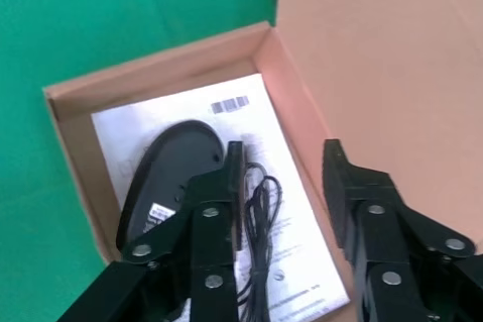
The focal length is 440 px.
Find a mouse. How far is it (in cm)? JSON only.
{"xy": [165, 172], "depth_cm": 32.4}
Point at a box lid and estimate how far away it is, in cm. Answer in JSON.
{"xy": [413, 86], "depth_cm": 34.8}
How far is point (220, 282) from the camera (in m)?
0.085
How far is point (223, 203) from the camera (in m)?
0.110
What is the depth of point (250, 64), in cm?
36.7
